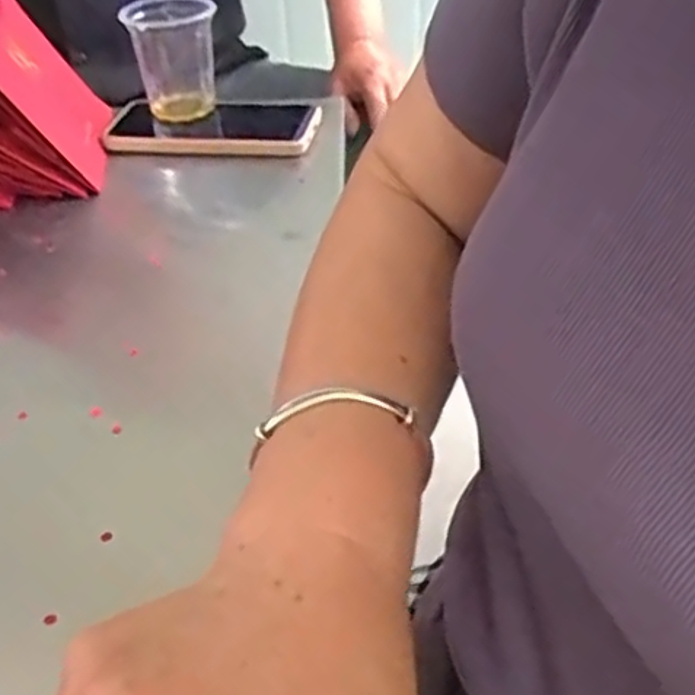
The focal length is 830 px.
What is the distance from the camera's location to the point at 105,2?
3.343 ft

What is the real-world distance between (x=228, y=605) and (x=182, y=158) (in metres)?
0.51

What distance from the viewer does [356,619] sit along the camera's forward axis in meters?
0.20

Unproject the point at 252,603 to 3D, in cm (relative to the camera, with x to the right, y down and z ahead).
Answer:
(-2.4, 6.5, 20.6)

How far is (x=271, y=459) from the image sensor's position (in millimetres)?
256

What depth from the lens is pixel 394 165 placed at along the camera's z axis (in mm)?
340

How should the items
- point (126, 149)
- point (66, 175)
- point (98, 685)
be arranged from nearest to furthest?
point (98, 685)
point (66, 175)
point (126, 149)

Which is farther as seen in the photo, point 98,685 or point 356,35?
point 356,35

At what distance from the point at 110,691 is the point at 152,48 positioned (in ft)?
1.99

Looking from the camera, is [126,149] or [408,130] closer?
[408,130]

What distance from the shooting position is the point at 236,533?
232 millimetres

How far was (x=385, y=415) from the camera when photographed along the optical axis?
26.6cm

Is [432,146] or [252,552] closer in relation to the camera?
[252,552]

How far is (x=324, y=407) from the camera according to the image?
26.5cm

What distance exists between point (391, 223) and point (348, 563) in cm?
15.5

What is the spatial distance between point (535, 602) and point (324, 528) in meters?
0.07

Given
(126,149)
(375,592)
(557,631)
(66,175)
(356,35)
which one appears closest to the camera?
(375,592)

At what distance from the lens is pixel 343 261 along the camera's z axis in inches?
13.17

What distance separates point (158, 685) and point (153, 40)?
607mm

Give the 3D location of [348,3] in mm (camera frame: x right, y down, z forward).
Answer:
(2, -427, 1064)

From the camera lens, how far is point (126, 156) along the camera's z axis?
2.181 ft

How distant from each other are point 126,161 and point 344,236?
0.37 m

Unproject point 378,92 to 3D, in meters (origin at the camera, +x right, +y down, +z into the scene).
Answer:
(0.036, -0.301, 1.006)
